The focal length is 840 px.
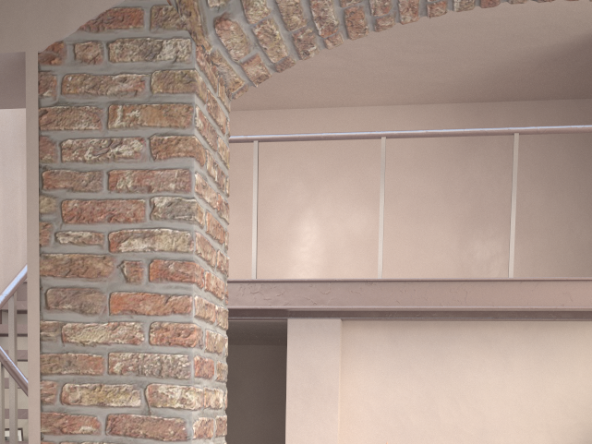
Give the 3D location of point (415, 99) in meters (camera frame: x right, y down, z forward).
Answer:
(1.11, -1.09, 8.55)

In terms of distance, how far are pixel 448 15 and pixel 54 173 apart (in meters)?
5.12

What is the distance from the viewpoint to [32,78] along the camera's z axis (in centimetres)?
235

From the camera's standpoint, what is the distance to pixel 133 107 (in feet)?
7.53

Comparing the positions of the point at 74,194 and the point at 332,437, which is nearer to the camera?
the point at 74,194

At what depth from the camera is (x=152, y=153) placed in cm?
227

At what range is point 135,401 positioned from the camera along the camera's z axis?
2.14 metres

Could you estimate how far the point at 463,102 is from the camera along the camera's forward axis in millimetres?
8613

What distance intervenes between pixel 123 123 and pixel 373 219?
249 inches

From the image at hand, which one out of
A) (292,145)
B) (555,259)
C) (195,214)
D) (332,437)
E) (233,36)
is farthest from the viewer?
(292,145)

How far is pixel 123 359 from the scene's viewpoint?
2162 mm

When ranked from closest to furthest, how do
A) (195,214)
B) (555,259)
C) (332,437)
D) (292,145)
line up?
1. (195,214)
2. (332,437)
3. (555,259)
4. (292,145)

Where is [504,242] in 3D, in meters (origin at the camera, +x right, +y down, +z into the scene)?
(1.98, 0.20, 8.28)

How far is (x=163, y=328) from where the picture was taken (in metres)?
2.16

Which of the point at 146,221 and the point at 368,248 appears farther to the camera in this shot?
the point at 368,248

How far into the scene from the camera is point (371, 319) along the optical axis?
6.44 metres

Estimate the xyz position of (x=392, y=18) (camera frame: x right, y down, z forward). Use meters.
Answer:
(0.27, -0.54, 2.61)

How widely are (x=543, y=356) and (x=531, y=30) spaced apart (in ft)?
8.26

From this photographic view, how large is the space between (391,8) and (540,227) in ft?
20.0

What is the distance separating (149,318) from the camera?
218cm

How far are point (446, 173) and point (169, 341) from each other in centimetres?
663

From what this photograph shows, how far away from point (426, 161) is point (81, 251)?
6593mm

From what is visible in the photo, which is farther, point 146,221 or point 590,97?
point 590,97
